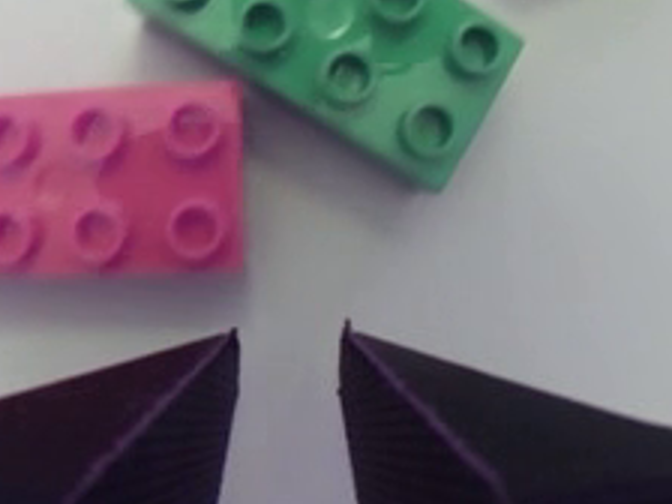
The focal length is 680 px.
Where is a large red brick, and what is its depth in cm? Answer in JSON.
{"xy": [70, 181], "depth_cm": 10.8}
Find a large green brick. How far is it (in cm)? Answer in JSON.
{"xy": [328, 19], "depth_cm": 11.2}
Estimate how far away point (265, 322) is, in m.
0.13
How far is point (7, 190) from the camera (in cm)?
10.8
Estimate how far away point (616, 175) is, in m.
0.13
